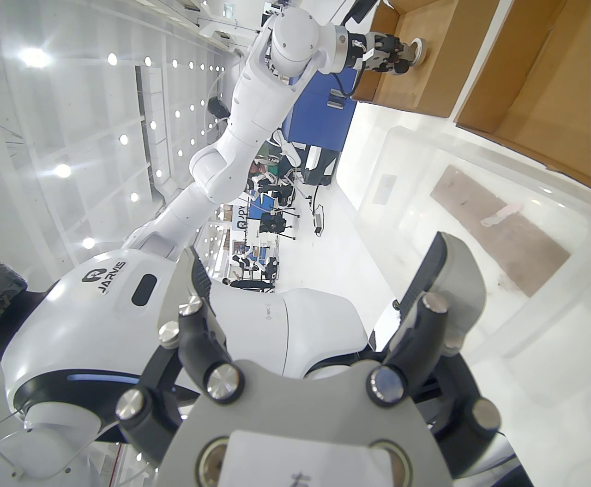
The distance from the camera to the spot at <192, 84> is 594 cm.
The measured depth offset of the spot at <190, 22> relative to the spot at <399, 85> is 454 cm.
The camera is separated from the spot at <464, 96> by 34 cm.
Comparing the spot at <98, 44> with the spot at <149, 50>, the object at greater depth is the spot at <149, 50>.
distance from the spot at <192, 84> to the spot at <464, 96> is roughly 762 cm
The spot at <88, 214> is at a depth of 364 cm.
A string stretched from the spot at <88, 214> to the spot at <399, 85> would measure 515 cm.
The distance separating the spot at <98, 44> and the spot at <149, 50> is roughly 136 cm.
